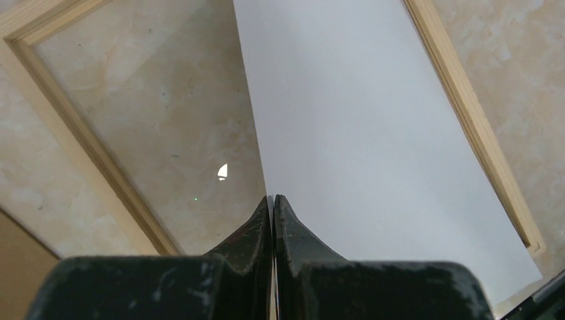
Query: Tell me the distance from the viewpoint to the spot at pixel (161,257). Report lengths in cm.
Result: 3.4
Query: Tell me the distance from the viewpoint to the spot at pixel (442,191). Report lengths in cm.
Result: 28.5
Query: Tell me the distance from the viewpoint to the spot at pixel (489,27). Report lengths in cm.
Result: 27.8
